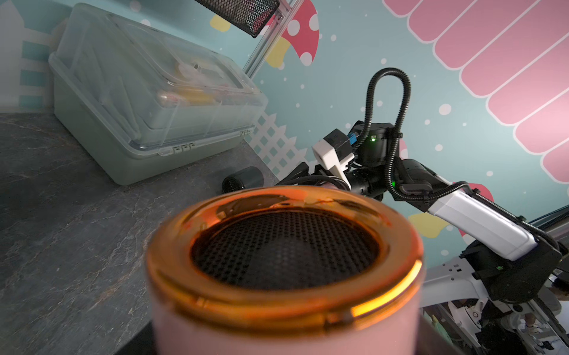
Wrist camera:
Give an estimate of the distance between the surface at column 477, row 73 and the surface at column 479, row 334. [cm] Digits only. 126
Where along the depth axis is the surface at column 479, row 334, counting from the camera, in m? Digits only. 1.04
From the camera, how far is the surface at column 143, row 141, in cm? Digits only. 32
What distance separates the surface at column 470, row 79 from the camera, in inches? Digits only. 22
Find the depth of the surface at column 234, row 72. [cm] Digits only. 57
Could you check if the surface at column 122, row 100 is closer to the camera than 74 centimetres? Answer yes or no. Yes.
